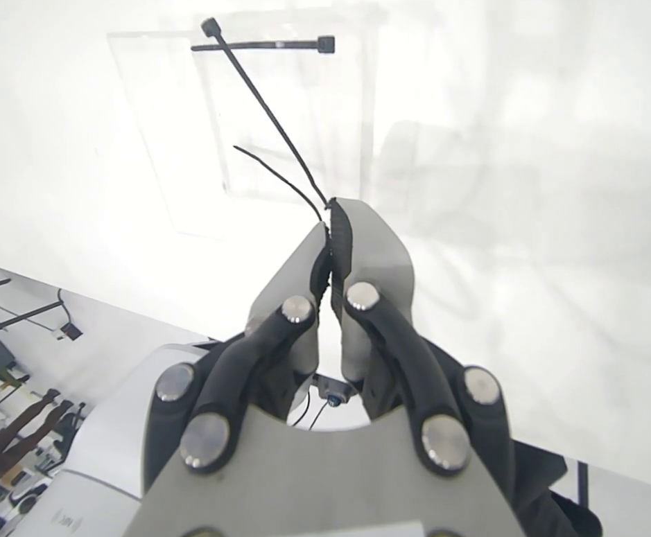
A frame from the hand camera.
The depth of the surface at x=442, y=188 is 14.5 cm.
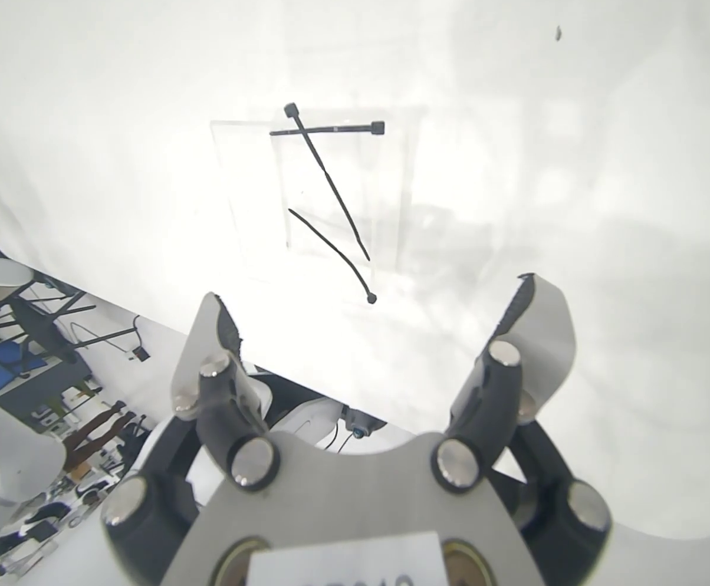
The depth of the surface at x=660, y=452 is 16.4 cm.
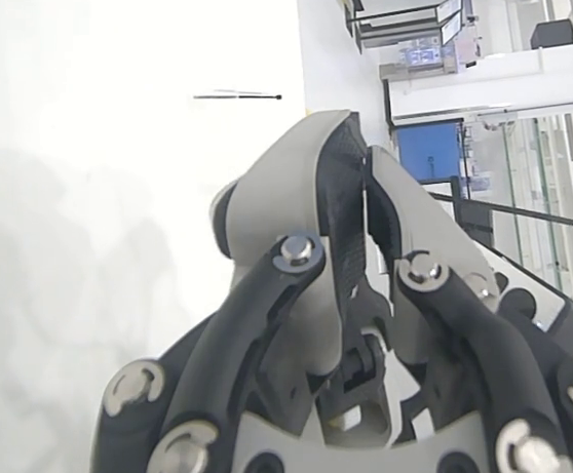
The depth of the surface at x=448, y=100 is 368.9 cm.
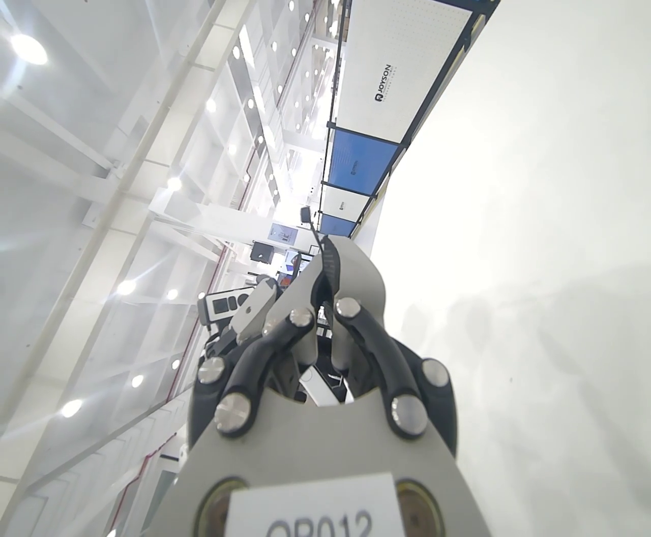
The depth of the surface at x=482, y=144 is 24.2 cm.
